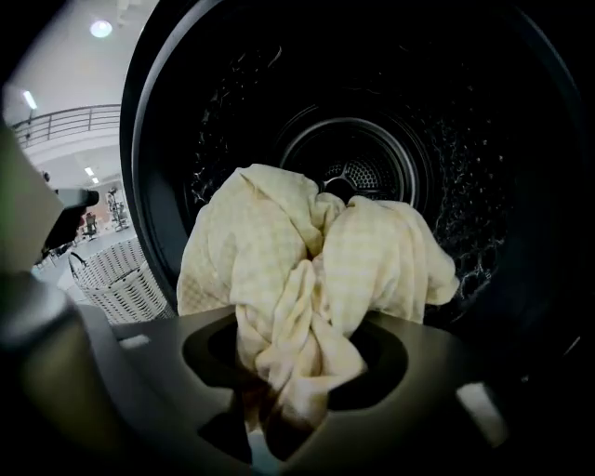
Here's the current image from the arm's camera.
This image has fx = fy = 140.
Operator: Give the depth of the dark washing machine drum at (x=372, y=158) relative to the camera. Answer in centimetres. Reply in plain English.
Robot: Measured from the camera, the dark washing machine drum at (x=372, y=158) is 36.5 centimetres away.
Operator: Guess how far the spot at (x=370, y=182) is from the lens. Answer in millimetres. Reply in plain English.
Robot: The distance between the lens and the spot at (x=370, y=182) is 389 millimetres.
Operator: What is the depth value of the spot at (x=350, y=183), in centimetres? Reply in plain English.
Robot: From the lens, the spot at (x=350, y=183) is about 41.4 centimetres away.
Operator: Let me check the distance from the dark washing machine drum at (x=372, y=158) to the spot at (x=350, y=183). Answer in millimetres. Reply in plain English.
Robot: Measured in 3D, the distance from the dark washing machine drum at (x=372, y=158) to the spot at (x=350, y=183) is 104 millimetres.
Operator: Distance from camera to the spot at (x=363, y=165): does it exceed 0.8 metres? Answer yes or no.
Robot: no
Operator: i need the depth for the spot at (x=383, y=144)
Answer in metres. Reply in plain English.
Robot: From the viewpoint of this photo, the spot at (x=383, y=144) is 0.329 metres away.
